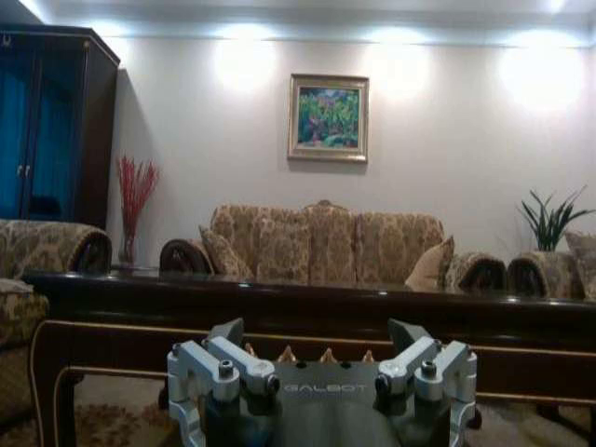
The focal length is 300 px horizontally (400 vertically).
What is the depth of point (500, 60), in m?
3.025
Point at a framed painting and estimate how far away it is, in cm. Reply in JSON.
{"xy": [328, 104], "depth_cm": 300.4}
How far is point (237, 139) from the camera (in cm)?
301.5
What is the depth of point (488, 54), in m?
3.034
